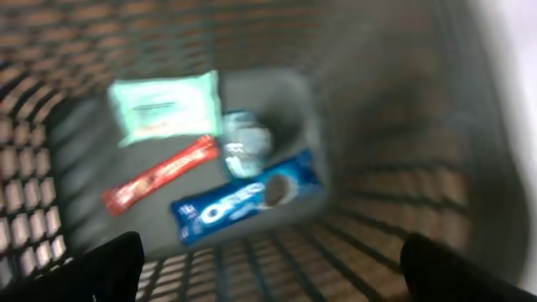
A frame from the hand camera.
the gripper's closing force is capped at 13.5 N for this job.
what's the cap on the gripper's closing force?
it's capped at 13.5 N.

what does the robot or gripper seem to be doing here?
it seems to be picking items out of a basket or putting them in.

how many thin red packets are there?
there's just one.

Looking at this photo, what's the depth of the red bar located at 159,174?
approximately 36.1 centimetres

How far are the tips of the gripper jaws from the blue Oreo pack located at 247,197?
approximately 27.0 centimetres

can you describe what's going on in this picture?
the camera is looking down into a dark basket with holes in its sides. a few small items lie on the bottom, including a blue pack, a thin red packet, a pale green packet and something clear and shiny. the picture is a bit blurry, and two dark gripper tips show at the bottom edge.

